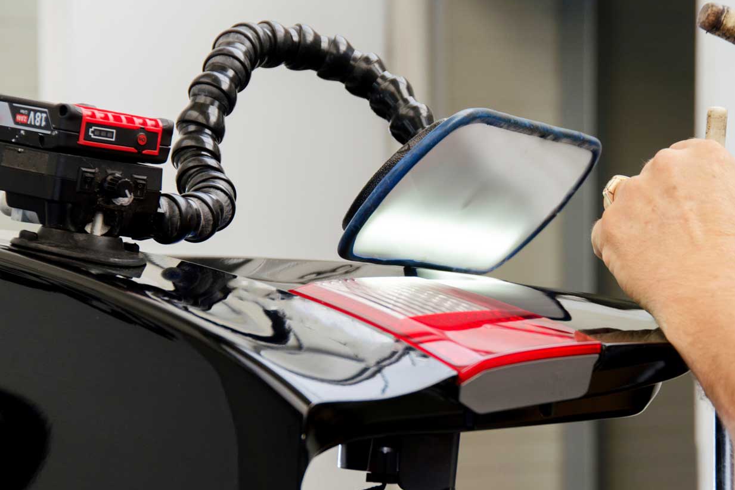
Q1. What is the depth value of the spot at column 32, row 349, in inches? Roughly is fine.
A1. 40 inches

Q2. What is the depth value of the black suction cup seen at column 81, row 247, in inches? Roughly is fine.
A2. 42 inches

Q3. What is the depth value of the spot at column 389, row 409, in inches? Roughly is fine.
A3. 35 inches

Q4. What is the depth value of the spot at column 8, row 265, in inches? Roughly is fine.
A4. 41 inches

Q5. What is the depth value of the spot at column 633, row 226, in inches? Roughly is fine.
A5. 46 inches

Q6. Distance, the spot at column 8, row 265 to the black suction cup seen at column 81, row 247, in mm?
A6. 63 millimeters

